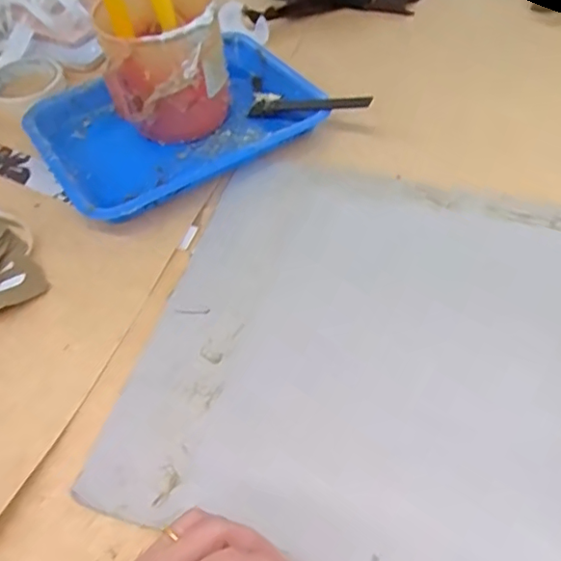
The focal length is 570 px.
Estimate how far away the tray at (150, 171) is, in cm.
62.0
